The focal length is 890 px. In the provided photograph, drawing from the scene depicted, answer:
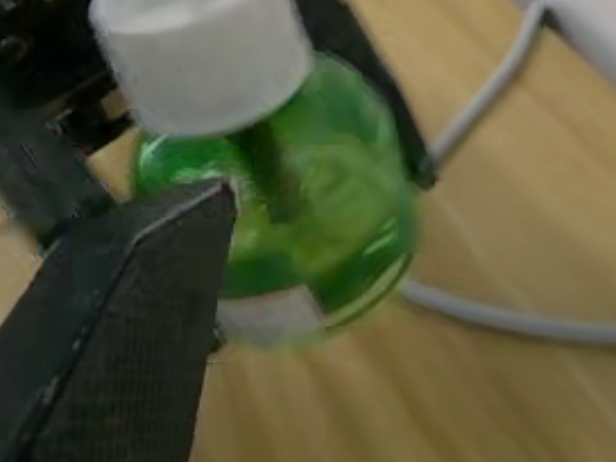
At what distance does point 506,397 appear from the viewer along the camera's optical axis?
341 mm

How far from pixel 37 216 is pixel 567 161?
0.302 metres

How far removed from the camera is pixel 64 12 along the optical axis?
180 millimetres

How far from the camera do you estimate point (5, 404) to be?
0.223 feet

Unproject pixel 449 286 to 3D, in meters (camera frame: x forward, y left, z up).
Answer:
(0.381, -0.061, -0.024)

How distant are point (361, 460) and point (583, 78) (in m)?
0.224

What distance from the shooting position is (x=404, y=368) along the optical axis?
1.194 ft

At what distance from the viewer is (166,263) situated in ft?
0.285

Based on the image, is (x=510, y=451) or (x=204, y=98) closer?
(x=204, y=98)

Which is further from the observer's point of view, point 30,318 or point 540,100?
point 540,100

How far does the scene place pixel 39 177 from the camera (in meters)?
0.160

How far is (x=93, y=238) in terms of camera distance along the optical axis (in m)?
0.083

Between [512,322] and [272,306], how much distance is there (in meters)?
0.215

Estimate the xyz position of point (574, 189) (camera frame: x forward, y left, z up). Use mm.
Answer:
(395, -122, 18)

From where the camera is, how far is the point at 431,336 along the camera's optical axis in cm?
36.9

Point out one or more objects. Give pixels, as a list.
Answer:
- white cable (494, 89)

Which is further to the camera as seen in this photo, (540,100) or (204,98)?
(540,100)

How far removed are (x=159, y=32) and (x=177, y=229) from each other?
44mm
